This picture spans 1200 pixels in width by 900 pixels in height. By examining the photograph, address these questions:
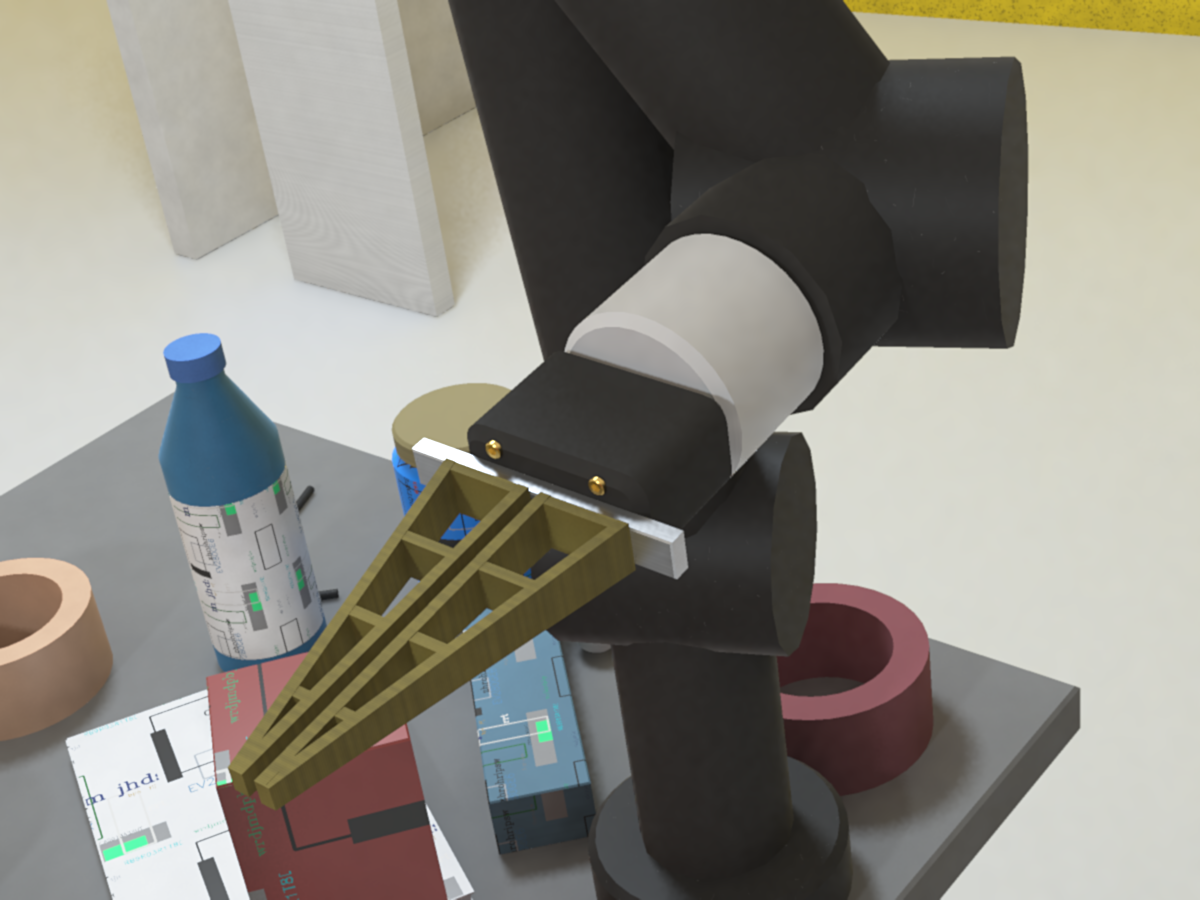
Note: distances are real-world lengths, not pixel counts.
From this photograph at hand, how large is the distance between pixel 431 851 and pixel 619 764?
0.261m

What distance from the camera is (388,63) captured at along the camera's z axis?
2.688 meters

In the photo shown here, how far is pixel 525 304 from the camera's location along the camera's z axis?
289.3 centimetres

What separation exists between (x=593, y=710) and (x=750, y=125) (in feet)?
1.629

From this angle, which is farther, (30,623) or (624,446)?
(30,623)

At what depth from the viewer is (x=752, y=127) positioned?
1.866ft

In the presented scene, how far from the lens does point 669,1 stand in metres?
0.558

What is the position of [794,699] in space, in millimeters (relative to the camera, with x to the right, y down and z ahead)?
(92, 118, 915)

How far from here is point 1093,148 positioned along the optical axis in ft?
10.195

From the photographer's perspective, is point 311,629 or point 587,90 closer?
point 587,90

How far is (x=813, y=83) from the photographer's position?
566 millimetres

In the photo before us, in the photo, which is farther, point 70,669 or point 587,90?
point 70,669

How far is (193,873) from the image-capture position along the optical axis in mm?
919

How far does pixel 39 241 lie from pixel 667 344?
9.938 feet

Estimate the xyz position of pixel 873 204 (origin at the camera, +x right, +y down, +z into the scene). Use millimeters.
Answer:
(80, -72, 562)

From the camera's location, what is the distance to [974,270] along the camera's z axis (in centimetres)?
56.0

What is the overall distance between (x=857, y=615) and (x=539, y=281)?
1.202ft
